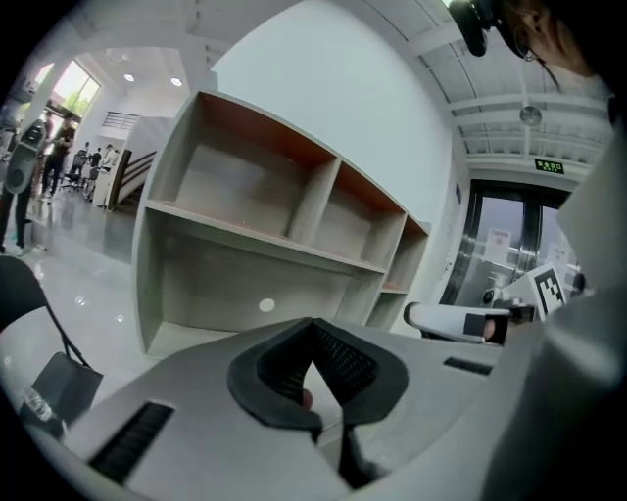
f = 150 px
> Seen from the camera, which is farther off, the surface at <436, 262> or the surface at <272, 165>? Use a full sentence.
As for the surface at <436, 262> and the surface at <272, 165>, the farther away is the surface at <436, 262>.
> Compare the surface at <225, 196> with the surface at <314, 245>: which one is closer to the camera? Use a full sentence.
Out of the surface at <225, 196> and the surface at <314, 245>, closest to the camera is the surface at <225, 196>.
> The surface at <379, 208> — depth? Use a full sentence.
From where the picture was taken, the surface at <379, 208> is about 50.7 cm away.
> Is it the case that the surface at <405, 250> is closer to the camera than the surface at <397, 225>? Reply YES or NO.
NO.
